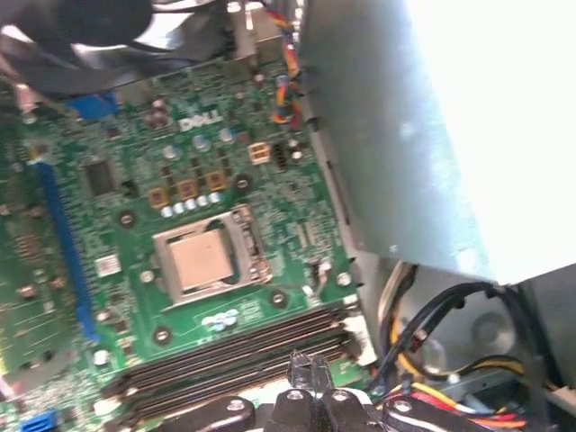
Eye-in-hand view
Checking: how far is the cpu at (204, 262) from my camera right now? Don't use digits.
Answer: twenty-two centimetres
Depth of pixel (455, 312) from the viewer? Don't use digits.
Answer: twenty-four centimetres
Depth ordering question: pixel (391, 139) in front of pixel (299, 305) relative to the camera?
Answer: yes
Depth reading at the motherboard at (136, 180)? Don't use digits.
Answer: twenty-two centimetres
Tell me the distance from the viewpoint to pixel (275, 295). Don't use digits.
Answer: twenty-two centimetres
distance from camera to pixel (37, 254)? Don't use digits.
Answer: nineteen centimetres
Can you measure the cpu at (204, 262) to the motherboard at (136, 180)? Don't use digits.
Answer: seven centimetres
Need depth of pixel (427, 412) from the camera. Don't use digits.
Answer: nine centimetres
